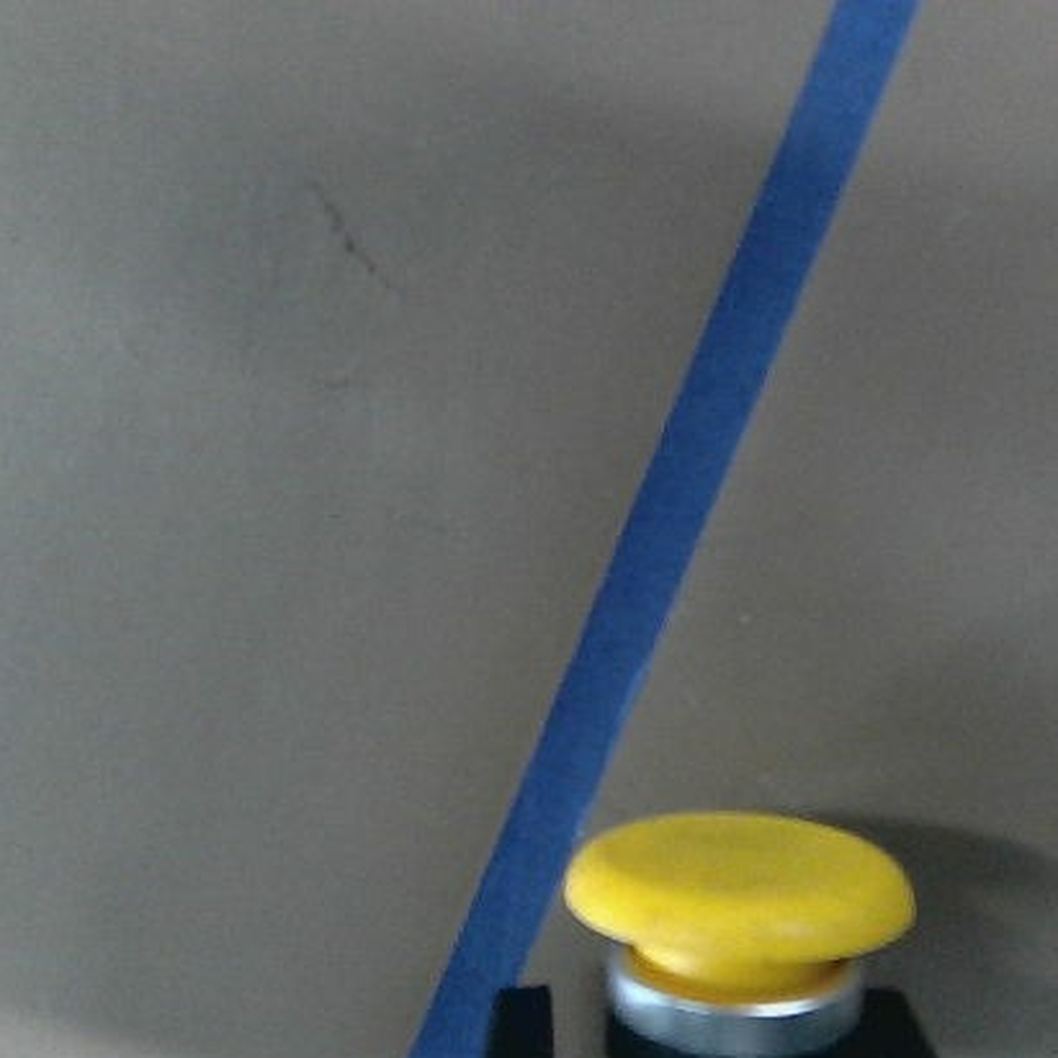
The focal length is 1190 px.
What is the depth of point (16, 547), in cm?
16.1
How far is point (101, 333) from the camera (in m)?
0.159
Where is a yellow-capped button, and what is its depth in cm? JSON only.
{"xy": [734, 907], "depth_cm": 13.5}
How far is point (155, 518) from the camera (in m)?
0.161
